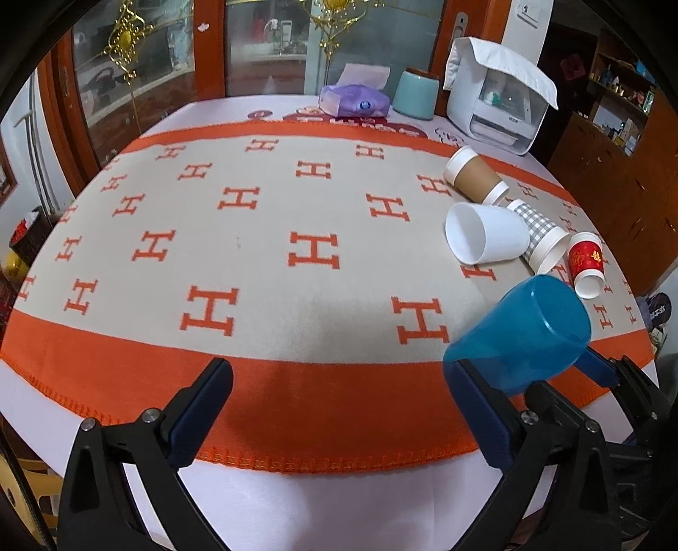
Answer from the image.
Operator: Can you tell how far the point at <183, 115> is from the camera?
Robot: 47 cm, roughly.
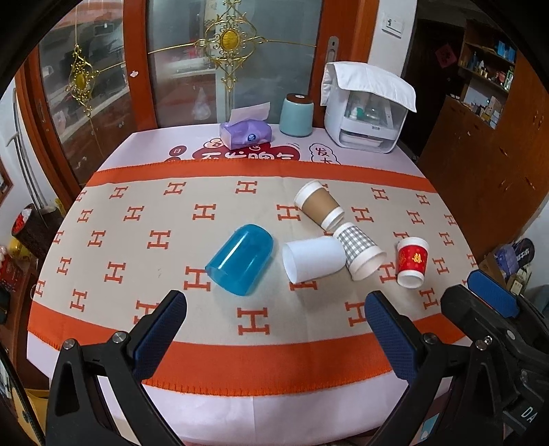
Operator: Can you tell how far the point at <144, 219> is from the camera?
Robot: 39 cm, roughly.
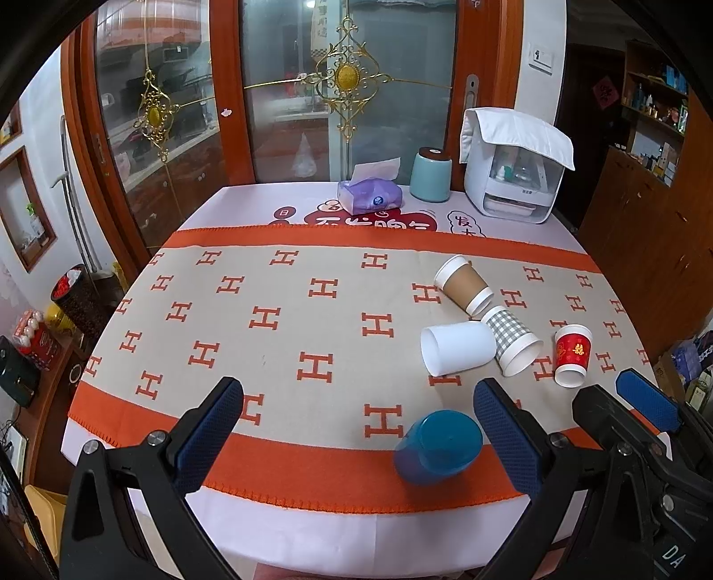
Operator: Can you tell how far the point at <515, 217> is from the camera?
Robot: 65 cm, roughly.
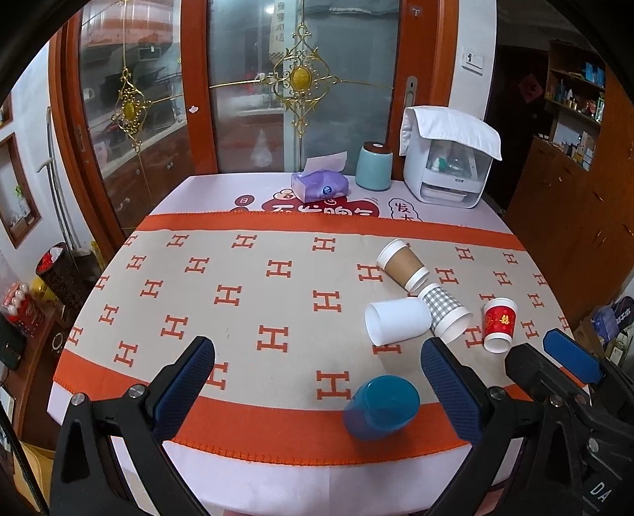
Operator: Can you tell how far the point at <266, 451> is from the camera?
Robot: 23 cm, roughly.
